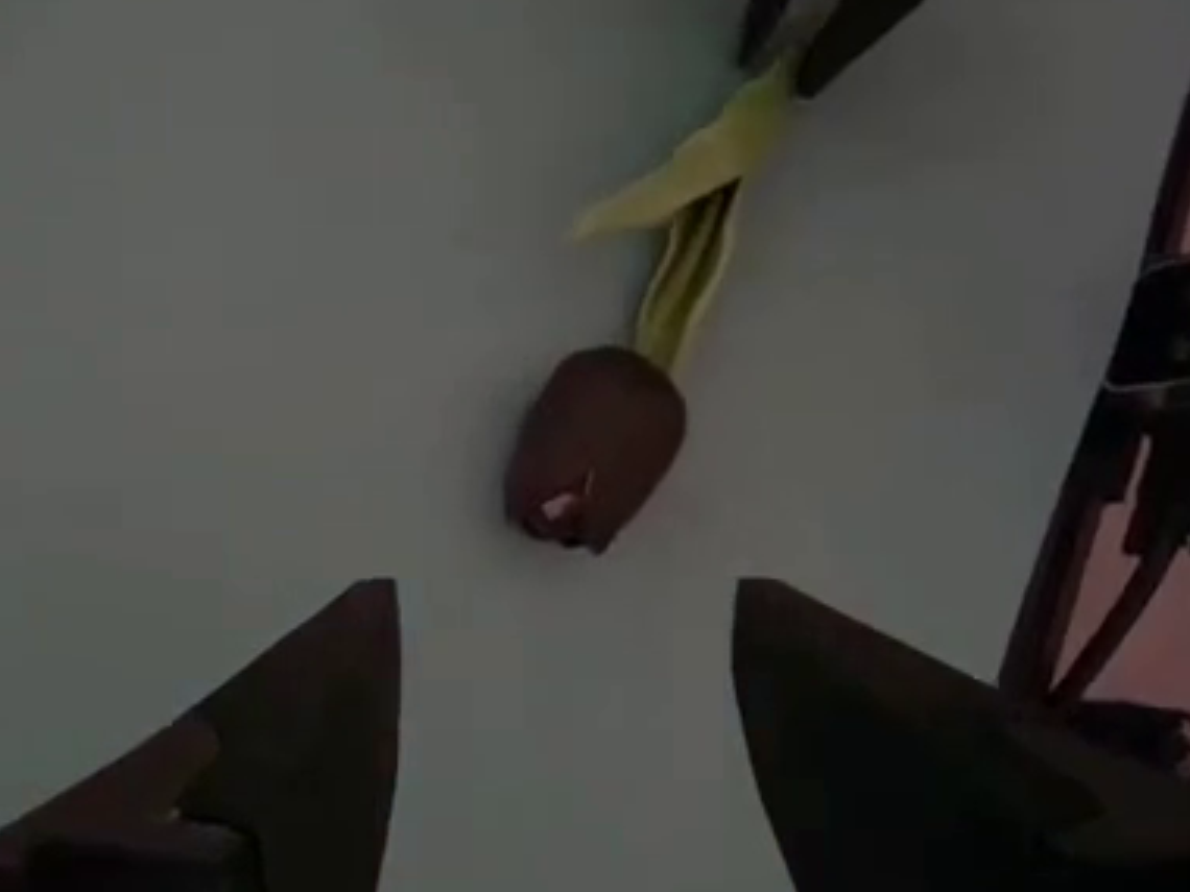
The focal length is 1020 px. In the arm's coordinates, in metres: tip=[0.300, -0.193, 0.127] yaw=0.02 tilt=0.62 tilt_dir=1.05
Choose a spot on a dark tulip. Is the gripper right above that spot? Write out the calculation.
Dark tulip: at (609, 414)
Going straight down, the gripper lands at: (330, 631)
Offset right in the picture ≈ 0.056 m
Offset up in the picture ≈ 0.048 m
Picture right, in the arm's axes = (cos(yaw), sin(yaw)) = (cos(0.02), sin(0.02)) = (1.000, 0.020)
Picture up, in the arm's axes = (-sin(yaw), cos(yaw)) = (-0.020, 1.000)
Move = offset right × picture right + offset up × picture up = 0.056 × (1.000, 0.020) + 0.048 × (-0.020, 1.000) = (0.055, 0.049) m
New position = tip + move = (0.300, -0.193) + (0.055, 0.049) = (0.355, -0.144) m
Distance to move = √(0.055² + 0.049²) = 0.074 m
Lined up (within 0.02 m)? 0.074 ≥ 0.02, so no
